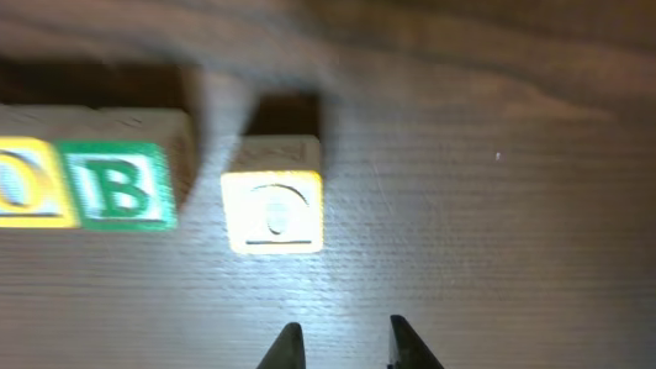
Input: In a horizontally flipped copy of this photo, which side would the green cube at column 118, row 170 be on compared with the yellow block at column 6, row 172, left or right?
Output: left
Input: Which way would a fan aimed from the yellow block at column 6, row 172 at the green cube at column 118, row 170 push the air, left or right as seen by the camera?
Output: right
